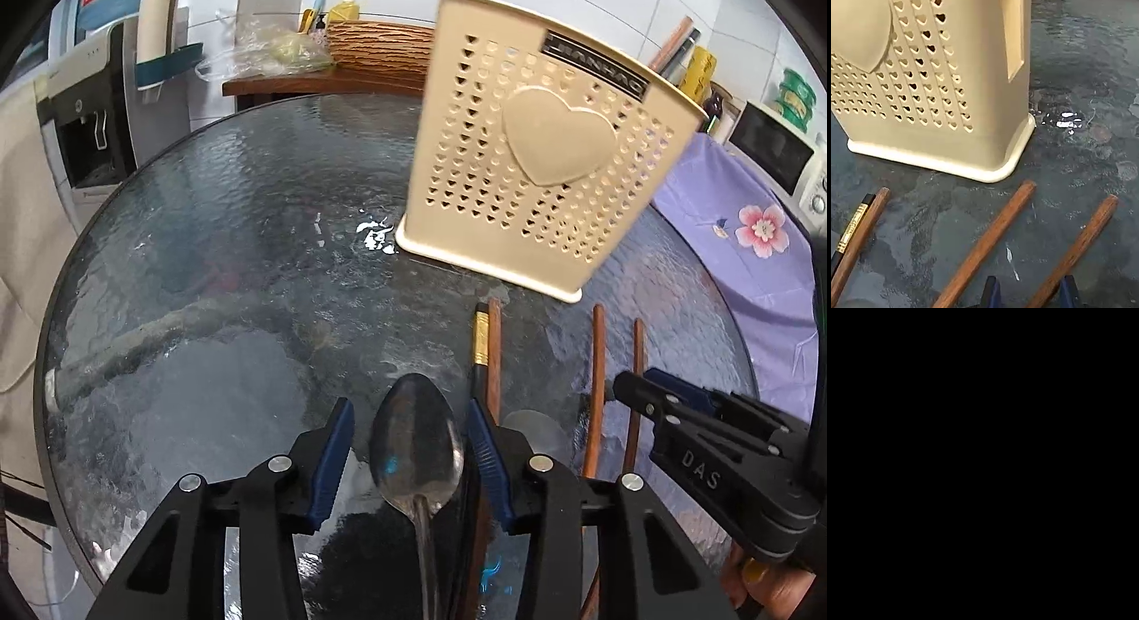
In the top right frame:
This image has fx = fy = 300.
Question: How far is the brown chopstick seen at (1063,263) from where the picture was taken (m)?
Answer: 0.128 m.

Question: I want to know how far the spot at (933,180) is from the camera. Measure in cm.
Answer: 17.9 cm.

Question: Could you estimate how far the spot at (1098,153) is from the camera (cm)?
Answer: 17.5 cm.

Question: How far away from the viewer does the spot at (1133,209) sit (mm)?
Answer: 144 mm.

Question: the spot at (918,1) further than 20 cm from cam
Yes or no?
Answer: No.

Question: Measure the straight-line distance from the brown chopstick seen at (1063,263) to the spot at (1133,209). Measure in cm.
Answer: 5.2 cm.

